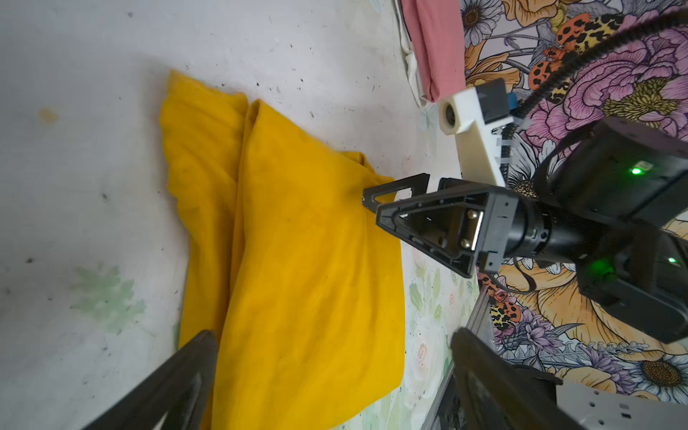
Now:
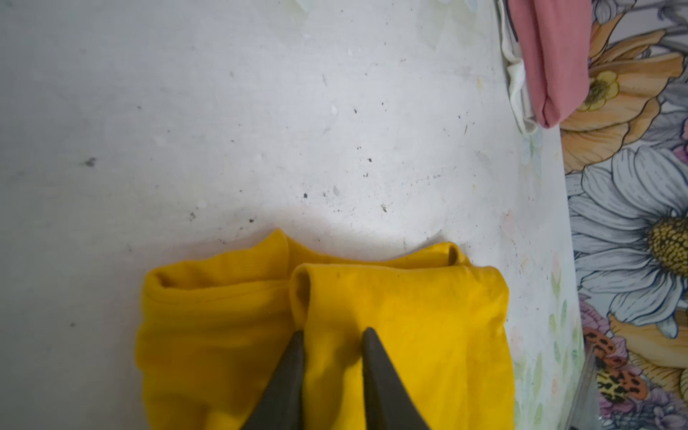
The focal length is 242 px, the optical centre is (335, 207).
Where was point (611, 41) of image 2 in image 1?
[480, 58]
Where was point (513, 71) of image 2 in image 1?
[409, 60]
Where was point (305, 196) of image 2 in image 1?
[258, 84]
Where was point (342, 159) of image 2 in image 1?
[282, 72]
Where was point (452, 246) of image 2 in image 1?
[361, 155]
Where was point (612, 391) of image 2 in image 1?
[500, 321]
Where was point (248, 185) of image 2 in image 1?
[221, 64]
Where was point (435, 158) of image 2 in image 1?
[350, 98]
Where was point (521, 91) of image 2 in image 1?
[415, 76]
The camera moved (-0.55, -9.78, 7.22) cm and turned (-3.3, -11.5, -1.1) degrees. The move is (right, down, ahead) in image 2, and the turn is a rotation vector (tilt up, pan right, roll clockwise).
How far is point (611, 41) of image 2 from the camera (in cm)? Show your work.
Match in image 1: (480, 58)
Lens distortion: small, but non-square pixels can throw off triangulation
Estimated depth ≈ 42.2 cm
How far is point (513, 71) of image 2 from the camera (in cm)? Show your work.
Match in image 1: (409, 60)
Lens distortion: small, but non-square pixels can throw off triangulation
Estimated depth ≈ 28.0 cm
